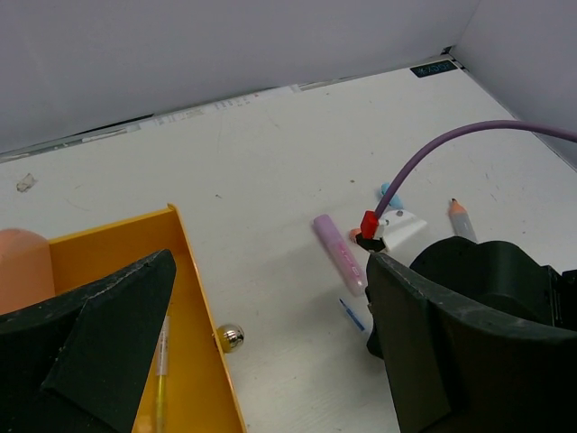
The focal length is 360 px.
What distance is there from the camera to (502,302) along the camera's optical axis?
184 mm

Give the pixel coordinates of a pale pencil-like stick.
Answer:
(462, 219)

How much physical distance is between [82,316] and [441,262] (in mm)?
204

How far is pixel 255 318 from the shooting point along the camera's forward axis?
42.0 cm

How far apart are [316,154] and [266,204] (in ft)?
0.423

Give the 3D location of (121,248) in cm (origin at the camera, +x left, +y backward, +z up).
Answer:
(13.7, -30.1, -2.4)

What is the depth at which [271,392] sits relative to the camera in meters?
0.379

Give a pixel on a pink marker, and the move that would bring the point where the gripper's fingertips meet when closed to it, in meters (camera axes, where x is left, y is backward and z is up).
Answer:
[341,254], offset (-0.083, -0.311, -0.029)

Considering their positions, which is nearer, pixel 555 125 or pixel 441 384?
pixel 441 384

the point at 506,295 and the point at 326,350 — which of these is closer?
the point at 506,295

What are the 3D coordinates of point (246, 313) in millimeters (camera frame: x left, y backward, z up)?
(42, -423, -112)

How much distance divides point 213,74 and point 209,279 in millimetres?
354

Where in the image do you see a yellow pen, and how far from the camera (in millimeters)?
(160, 379), 289 millimeters

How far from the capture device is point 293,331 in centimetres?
41.7

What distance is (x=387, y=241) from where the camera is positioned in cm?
29.8

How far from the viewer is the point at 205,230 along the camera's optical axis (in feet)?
1.567

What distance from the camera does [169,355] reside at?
11.97 inches

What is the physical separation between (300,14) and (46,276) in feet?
1.753

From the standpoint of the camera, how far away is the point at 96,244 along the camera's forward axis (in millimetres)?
284

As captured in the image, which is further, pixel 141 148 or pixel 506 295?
pixel 141 148
